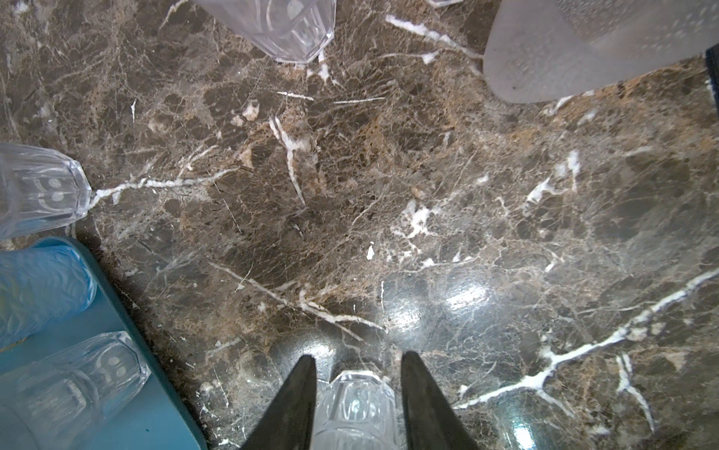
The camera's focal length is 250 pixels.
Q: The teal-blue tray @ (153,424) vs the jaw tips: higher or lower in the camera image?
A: Lower.
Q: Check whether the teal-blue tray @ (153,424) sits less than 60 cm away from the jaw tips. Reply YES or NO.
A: YES.
